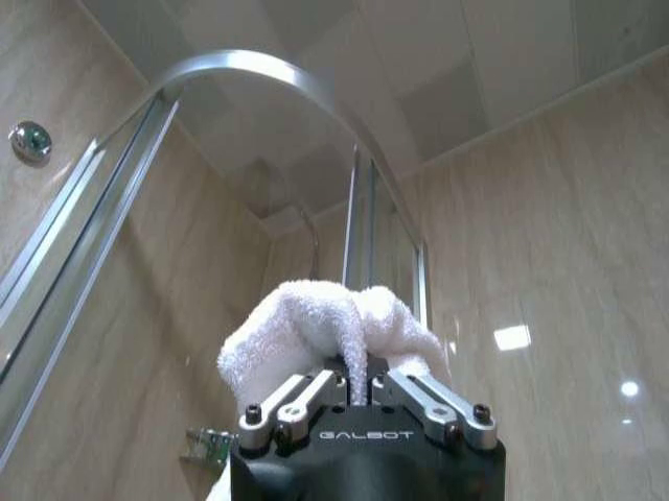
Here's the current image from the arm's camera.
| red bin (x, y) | not in the image |
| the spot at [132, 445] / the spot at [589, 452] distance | 136.5 centimetres |
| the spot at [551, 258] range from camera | 106.7 centimetres |
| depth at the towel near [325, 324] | 22.0 centimetres |
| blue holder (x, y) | no blue holder in this image |
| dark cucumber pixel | no dark cucumber visible |
